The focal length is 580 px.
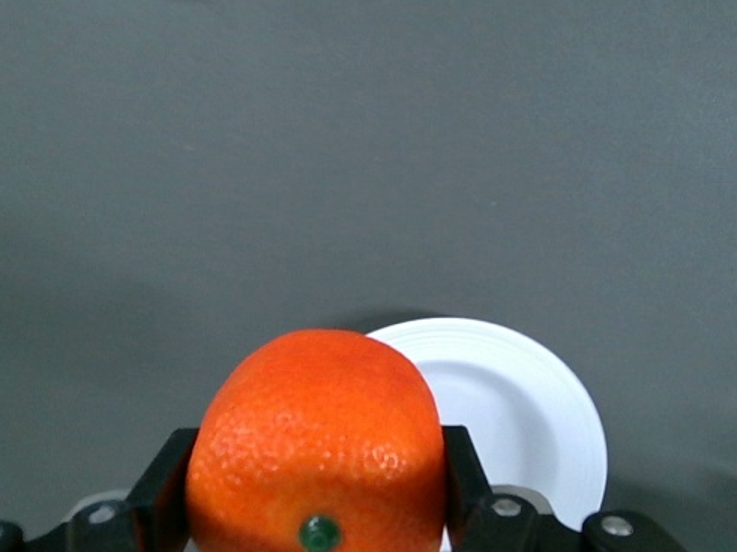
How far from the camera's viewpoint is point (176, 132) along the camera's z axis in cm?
35.9

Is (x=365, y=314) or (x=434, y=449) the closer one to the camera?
(x=434, y=449)

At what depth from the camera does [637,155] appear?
37.2 centimetres

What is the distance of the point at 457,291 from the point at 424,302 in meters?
0.02

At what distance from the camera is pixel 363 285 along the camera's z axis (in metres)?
0.39

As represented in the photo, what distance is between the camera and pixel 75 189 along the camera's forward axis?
1.197ft

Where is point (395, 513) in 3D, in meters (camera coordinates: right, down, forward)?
(0.006, 0.051, 0.125)

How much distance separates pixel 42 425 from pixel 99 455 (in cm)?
4.4

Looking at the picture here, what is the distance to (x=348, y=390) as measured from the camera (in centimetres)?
13.0

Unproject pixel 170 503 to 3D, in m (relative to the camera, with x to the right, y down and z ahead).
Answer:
(-0.045, 0.052, 0.132)

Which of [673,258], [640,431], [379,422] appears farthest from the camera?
[640,431]

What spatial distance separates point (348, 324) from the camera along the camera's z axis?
0.39 meters

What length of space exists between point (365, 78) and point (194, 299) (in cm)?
18.0

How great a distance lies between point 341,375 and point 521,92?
28.4 centimetres

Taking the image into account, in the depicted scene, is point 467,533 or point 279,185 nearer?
point 467,533

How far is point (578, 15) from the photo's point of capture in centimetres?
35.2

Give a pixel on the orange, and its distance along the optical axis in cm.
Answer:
(317,462), 12.1 cm

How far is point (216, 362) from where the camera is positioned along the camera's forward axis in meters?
0.39
